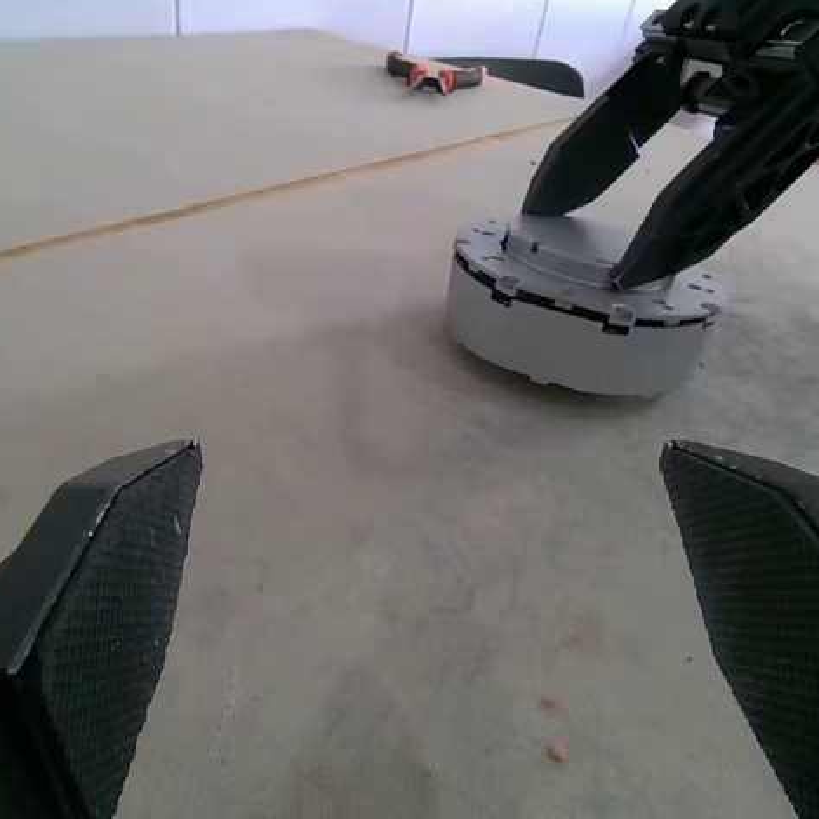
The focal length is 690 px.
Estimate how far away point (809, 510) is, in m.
0.072
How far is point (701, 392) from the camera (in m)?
0.252
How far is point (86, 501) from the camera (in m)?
0.073
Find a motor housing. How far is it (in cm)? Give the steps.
Pixel: (565, 341)
Opposite edges: (450, 277), (712, 333)
Size in the image = sqrt((712 - 450)^2 + (333 - 277)^2) = 268 px
Physical size ≈ 8.9 cm
Depth = focal length * physical size / size in the image = 690 * 8.9 / 268 = 22.9 cm
